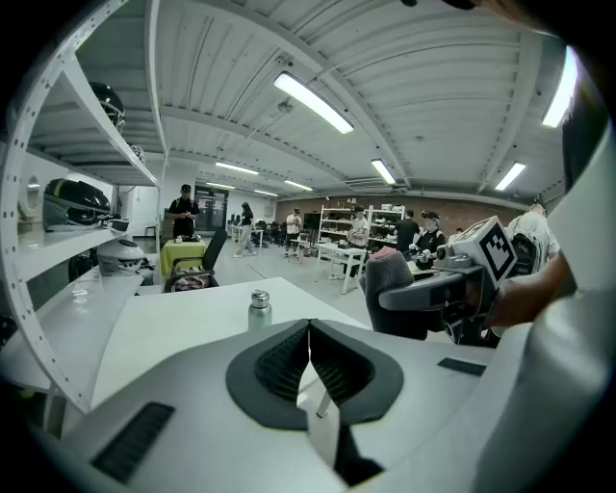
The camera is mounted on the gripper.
pixel [235, 236] camera distance ... 5.4 metres
pixel [193, 158] distance from lens ... 3.1 metres
pixel [224, 275] depth (from camera) ... 2.6 metres
